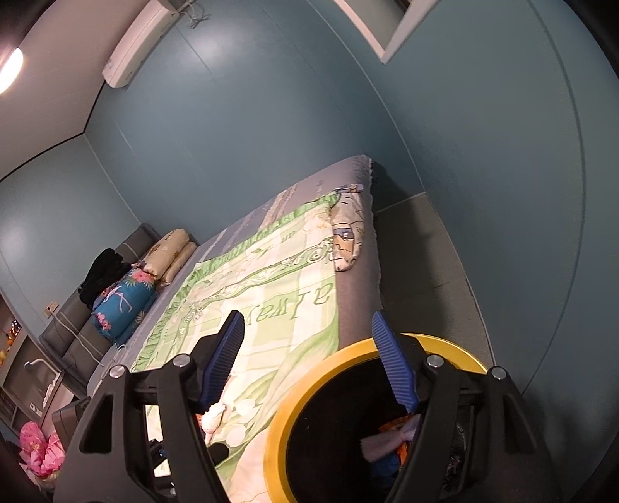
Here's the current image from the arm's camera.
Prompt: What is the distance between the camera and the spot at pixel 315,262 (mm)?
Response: 646 mm

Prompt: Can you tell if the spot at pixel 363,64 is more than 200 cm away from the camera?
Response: no

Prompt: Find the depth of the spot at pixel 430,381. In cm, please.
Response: 7.2 cm

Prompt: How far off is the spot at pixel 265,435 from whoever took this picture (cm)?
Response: 30.2 cm

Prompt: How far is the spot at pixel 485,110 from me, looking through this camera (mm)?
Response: 182 mm

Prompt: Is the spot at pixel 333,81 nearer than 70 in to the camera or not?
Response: yes

